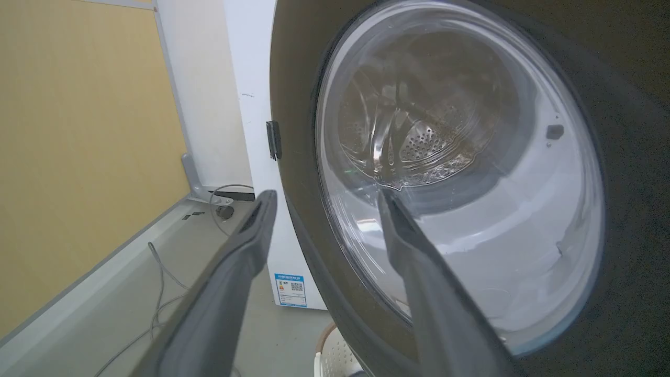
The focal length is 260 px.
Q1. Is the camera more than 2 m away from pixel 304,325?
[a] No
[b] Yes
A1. [a]

